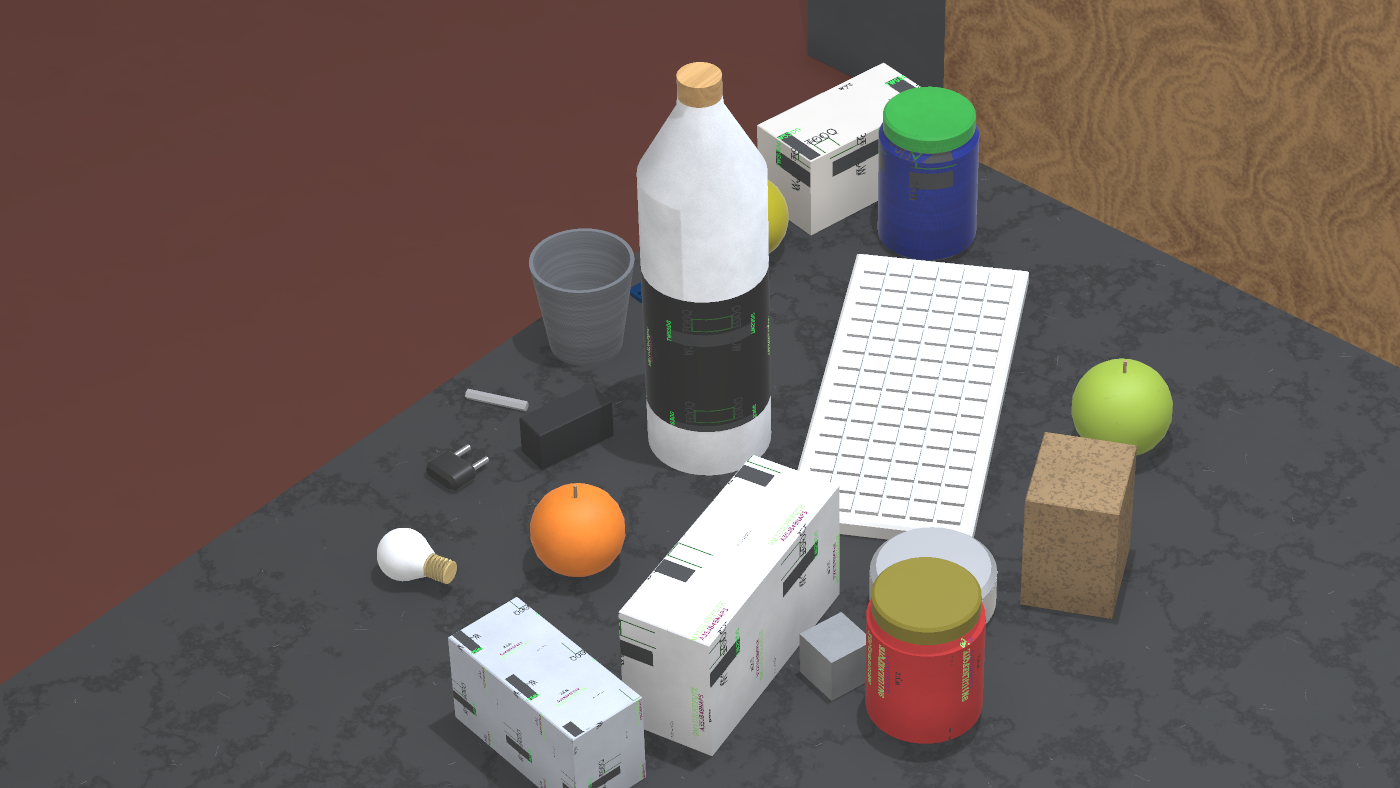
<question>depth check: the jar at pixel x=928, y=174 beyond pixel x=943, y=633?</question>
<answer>yes</answer>
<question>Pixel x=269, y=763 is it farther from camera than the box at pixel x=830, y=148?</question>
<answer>no</answer>
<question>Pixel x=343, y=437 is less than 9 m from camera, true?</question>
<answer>yes</answer>
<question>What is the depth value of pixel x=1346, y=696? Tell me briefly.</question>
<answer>Pixel x=1346, y=696 sits about 2.34 m away.</answer>
